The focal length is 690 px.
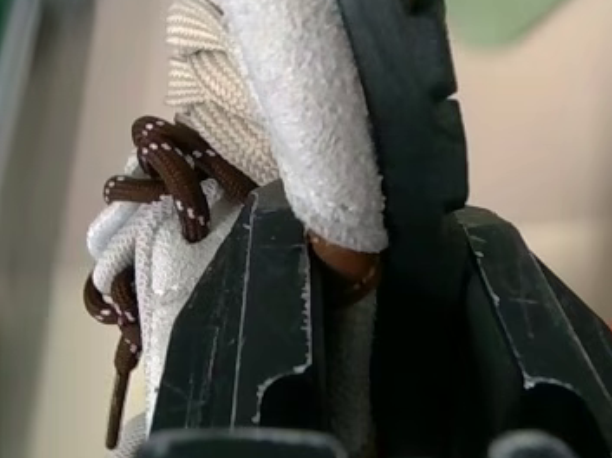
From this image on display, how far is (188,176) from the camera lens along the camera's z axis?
117mm

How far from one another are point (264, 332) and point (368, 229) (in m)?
0.015

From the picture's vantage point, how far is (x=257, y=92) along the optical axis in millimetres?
68

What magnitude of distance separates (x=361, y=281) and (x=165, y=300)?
5.2 cm

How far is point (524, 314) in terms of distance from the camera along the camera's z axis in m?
0.067

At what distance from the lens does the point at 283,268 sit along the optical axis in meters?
0.069

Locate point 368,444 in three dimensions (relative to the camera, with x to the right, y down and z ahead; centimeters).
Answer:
(0.7, 2.5, 8.2)

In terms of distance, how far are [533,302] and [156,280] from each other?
0.225 feet

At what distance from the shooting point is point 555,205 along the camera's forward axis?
285 millimetres

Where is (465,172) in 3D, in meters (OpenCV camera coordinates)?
(0.016, -0.006, 0.067)

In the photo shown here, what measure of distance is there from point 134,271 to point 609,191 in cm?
21.2

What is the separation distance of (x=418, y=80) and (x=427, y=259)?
0.019m

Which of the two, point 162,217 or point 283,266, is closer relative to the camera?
point 283,266

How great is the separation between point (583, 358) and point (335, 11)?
0.040 m

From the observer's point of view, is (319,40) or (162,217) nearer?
(319,40)

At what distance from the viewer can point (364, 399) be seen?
8.0 centimetres

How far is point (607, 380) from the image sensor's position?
0.064m

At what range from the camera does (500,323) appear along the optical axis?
6.6cm

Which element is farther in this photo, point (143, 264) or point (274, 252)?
point (143, 264)

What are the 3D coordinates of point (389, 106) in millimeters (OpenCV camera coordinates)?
(8, -12, 64)

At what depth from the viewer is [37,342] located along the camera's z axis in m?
0.454
